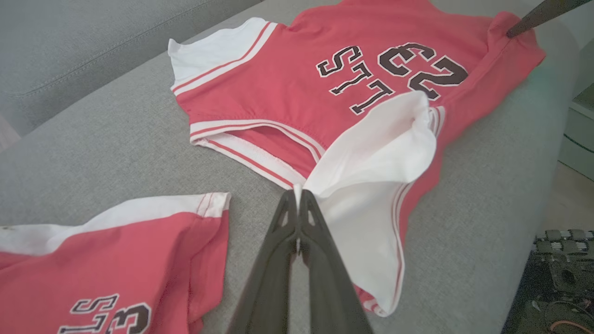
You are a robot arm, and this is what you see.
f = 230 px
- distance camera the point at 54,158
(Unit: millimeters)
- 212 millimeters
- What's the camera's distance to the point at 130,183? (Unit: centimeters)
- 19.3 centimeters
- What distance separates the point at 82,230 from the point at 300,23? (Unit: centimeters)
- 31.1 centimeters
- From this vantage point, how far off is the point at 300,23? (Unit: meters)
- 0.284 meters
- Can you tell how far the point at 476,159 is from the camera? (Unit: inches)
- 8.7 inches
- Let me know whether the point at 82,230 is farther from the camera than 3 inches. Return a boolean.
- true
